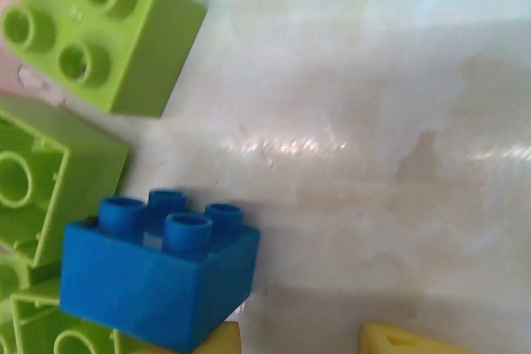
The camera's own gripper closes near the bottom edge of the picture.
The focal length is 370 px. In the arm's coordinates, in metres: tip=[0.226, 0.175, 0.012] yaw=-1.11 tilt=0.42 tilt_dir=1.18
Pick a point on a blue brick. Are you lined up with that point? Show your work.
Blue brick: pixel (156, 272)
Where the gripper would land: (305, 332)
Error right in the image ≈ -0.020 m
Error up in the image ≈ 0.025 m
Image right, in the arm's axes = (cos(yaw), sin(yaw)) = (cos(-1.11), sin(-1.11)) = (0.445, -0.896)
Image up, in the arm's axes = (-sin(yaw), cos(yaw)) = (0.896, 0.445)
Move = error right × image right + error up × image up = -0.020 × (0.445, -0.896) + 0.025 × (0.896, 0.445) = (0.014, 0.029) m
New position = tip + move = (0.226, 0.175) + (0.014, 0.029) = (0.240, 0.204) m
Length of the move = √(0.014² + 0.029²) = 0.032 m
Lined up (within 0.02 m)? 0.032 ≥ 0.02, so no
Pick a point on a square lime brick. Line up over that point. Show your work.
Square lime brick: pixel (113, 36)
Where the gripper would land: (305, 332)
Error right in the image ≈ -0.036 m
Error up in the image ≈ 0.071 m
Image right, in the arm's axes = (cos(yaw), sin(yaw)) = (cos(-1.11), sin(-1.11)) = (0.445, -0.896)
Image up, in the arm's axes = (-sin(yaw), cos(yaw)) = (0.896, 0.445)
Move = error right × image right + error up × image up = -0.036 × (0.445, -0.896) + 0.071 × (0.896, 0.445) = (0.048, 0.064) m
New position = tip + move = (0.226, 0.175) + (0.048, 0.064) = (0.274, 0.239) m
Length of the move = √(0.048² + 0.064²) = 0.080 m
Already lined up (within 0.02 m)? 0.080 ≥ 0.02, so no
